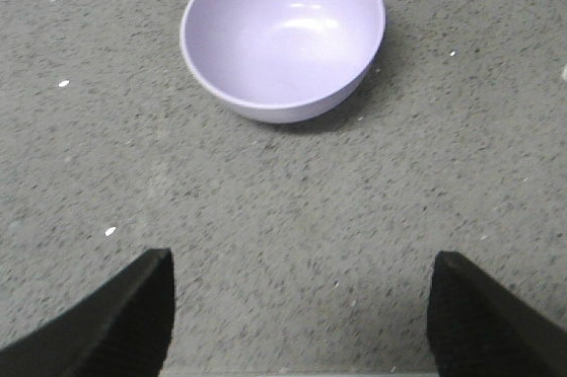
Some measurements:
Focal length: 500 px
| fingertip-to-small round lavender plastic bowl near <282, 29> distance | 284 millimeters |
